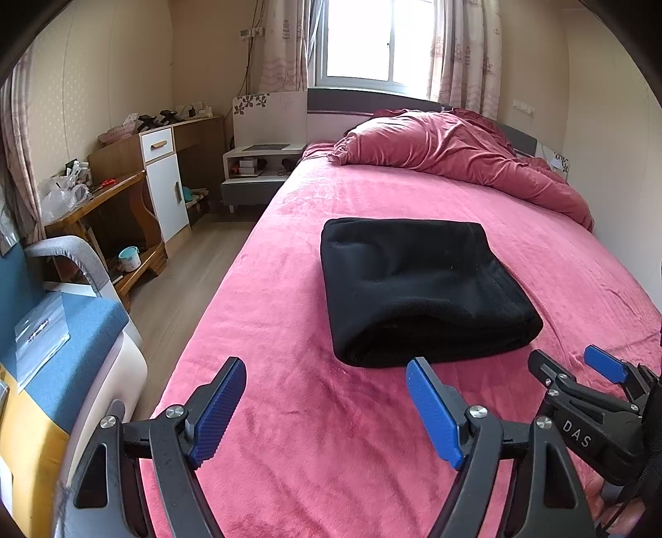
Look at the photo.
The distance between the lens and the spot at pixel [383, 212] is 0.592 m.
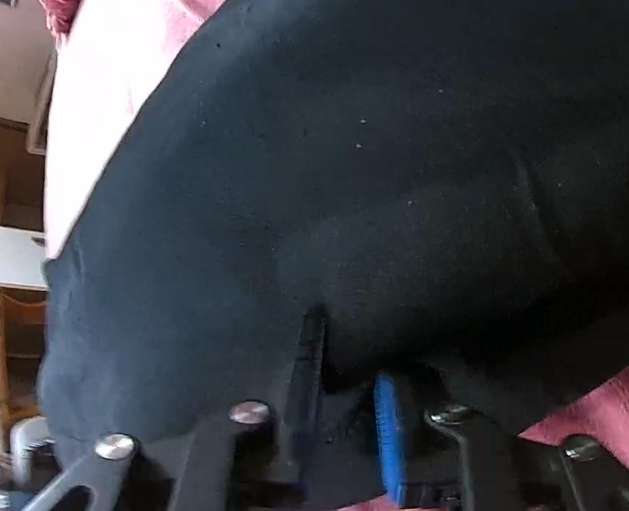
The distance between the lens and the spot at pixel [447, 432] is 0.072 m.
